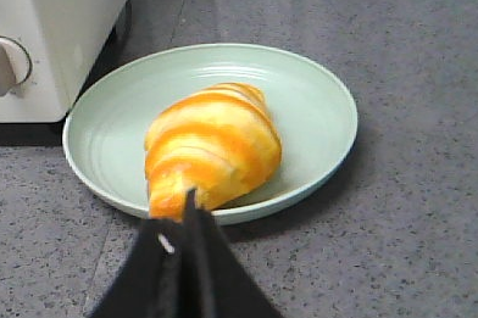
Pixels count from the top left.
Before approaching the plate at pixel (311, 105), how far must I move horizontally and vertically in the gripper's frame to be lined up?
9.7 cm to the right and 8.4 cm down
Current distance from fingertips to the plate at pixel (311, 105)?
Roughly 32.7 cm
